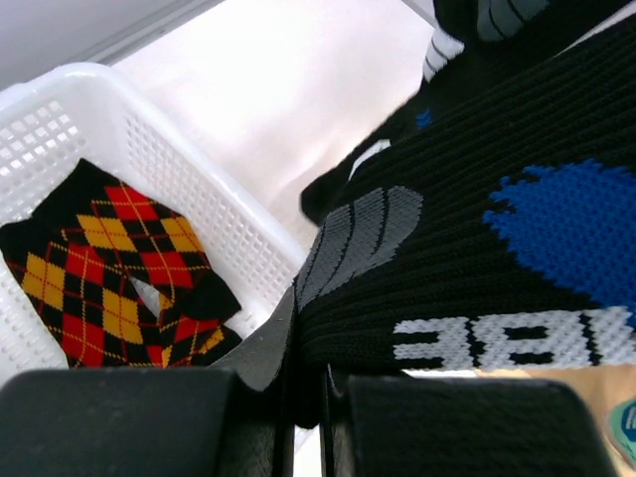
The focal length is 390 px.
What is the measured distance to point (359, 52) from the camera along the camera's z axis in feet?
1.68

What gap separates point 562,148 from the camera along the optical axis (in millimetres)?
76

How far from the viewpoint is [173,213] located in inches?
14.53

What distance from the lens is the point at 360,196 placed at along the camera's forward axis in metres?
0.12

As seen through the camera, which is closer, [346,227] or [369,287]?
[369,287]

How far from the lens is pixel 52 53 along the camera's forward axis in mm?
441

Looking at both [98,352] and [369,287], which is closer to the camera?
[369,287]

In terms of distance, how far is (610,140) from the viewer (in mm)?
70

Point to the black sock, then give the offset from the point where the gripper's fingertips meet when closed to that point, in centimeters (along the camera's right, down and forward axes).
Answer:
(477,268), offset (3.4, -1.5, -7.4)

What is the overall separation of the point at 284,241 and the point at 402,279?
0.703 ft

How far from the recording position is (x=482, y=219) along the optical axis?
0.08 meters

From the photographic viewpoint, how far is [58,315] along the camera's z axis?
0.33 m

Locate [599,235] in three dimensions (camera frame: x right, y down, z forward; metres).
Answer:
(0.047, -0.001, 0.065)

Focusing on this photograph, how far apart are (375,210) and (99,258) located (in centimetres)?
32.3

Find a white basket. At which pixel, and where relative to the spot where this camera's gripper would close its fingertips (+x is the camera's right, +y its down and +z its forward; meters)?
(120, 169), offset (-0.191, -0.092, 0.233)

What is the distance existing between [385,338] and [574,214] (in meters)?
0.04

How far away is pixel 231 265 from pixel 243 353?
0.29 meters

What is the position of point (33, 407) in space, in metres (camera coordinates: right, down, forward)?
(-0.024, 0.014, 0.033)

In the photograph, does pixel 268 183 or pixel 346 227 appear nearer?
pixel 346 227
